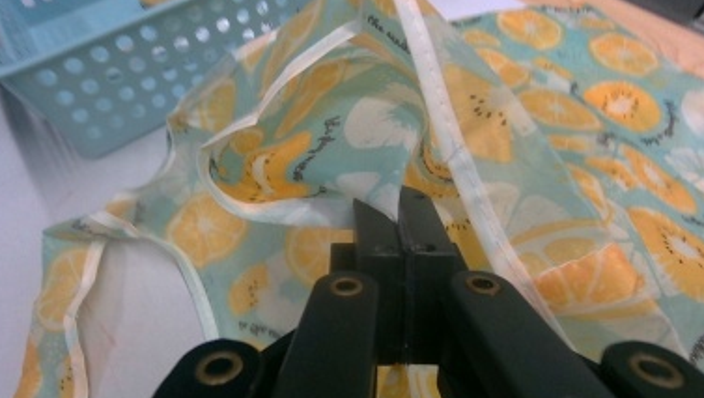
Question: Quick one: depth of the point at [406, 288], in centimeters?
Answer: ~8cm

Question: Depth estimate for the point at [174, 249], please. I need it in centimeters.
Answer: ~23cm

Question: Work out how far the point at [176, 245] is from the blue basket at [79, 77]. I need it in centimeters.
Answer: ~11cm

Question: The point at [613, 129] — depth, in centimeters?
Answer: ~27cm

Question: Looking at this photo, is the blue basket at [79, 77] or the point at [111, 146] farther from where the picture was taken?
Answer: the point at [111, 146]

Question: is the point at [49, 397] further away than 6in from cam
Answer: yes

